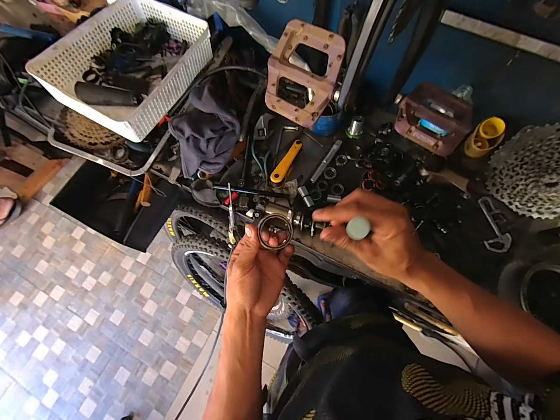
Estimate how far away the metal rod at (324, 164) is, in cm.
63.9
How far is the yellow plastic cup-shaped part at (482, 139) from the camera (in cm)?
56.2
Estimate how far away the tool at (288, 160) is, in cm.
62.7
